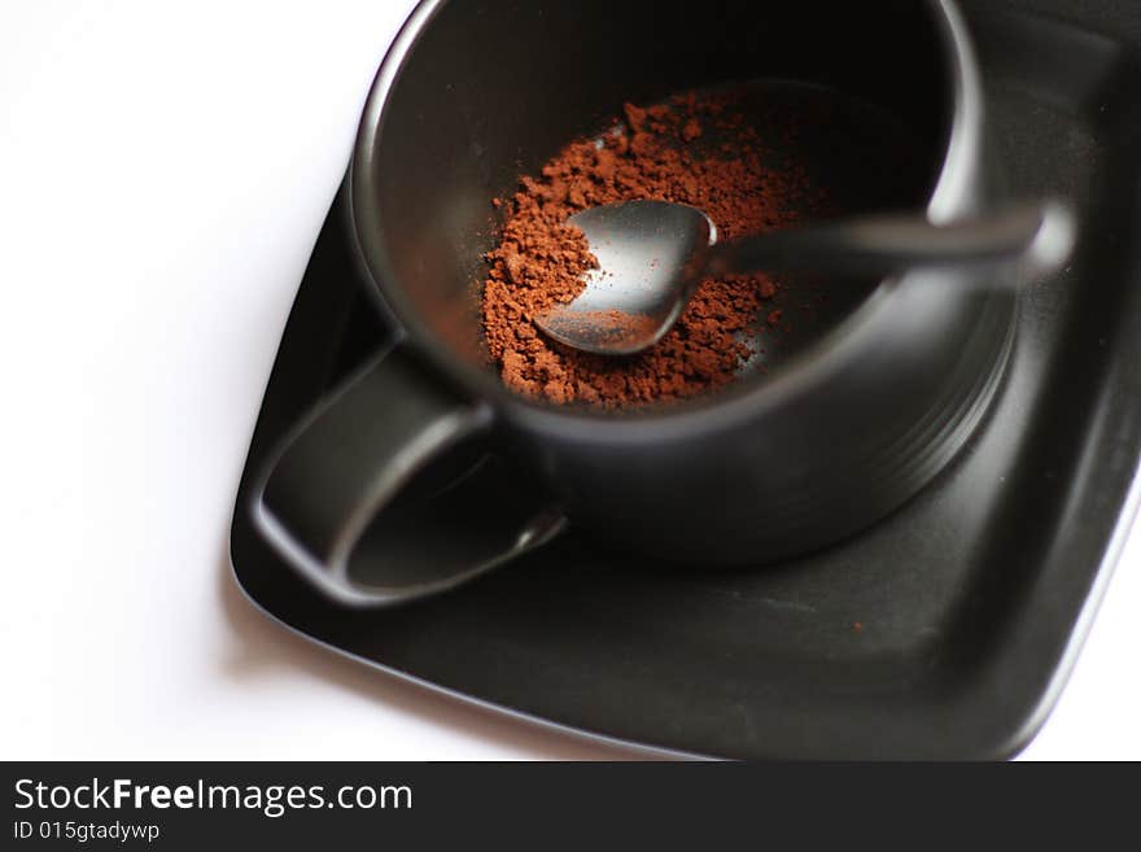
The depth of the metal spoon located at (694, 252) is 30.5 cm.
Between the spot at (1035, 117) and the spoon handle located at (909, 243), the one that lies farther from the camera is the spot at (1035, 117).
Of the pair the spot at (350, 454) and the spot at (139, 196), the one farther out is the spot at (139, 196).
The picture puts the cup handle located at (368, 479) at a depth of 25.1 cm.
The cup handle located at (368, 479) lies at a distance from the metal spoon located at (694, 252) of about 7.9 cm.
